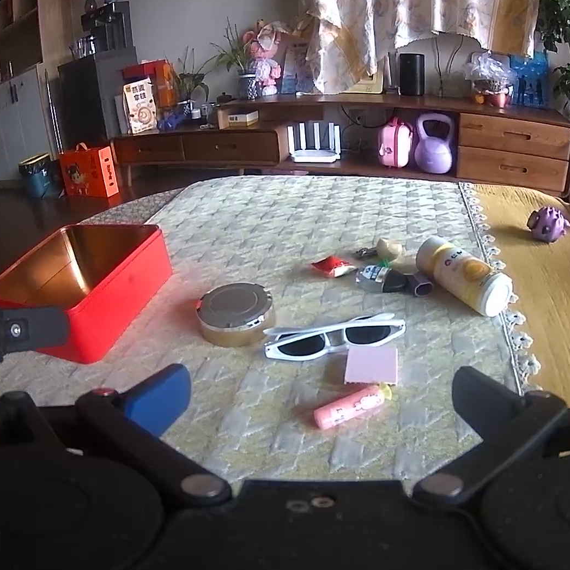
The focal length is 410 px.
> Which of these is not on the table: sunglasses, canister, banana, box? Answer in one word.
Banana
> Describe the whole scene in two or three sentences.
A table with a pale patterned cover holds a red box, a round tin, a pair of sunglasses and several other small items, with black gripper jaws in front. Behind it is a living room with a long wooden cabinet holding plants, toys and other household things. Light comes through a patterned curtain at the back.
> Range to the pink tube seen at (348, 405)? Give it in cm.
28.4 cm
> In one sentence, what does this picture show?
It shows a robot gripper facing a cloth-covered table scattered with small household items in a living room.
> will need to grip the yellow-and-white bottle seen at (466, 276), how wide is it
Give it in cm.
4.5 cm
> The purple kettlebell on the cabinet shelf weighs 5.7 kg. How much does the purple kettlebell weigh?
5.7 kg
> Which one is more distant from the lens: the purple toy seen at (544, 224) or the yellow-and-white bottle seen at (466, 276)?
the purple toy
